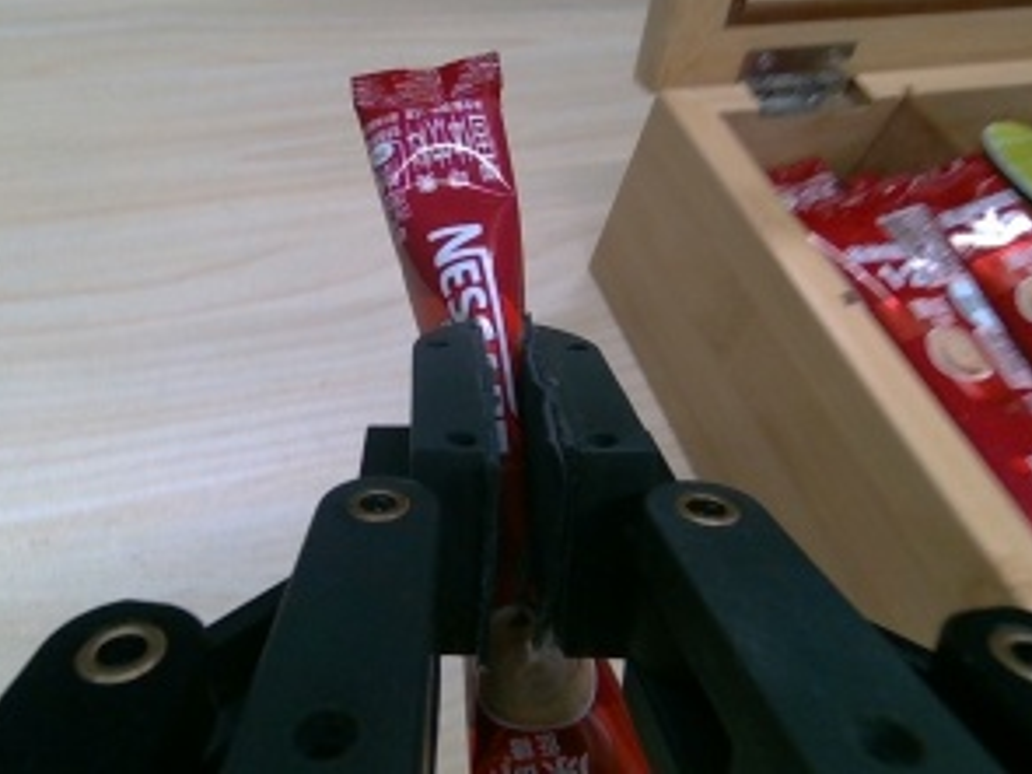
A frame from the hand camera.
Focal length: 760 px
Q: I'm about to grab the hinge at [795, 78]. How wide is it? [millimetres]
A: Something like 18 millimetres.
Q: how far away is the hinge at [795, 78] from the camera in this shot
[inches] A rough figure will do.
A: Looks like 9 inches.
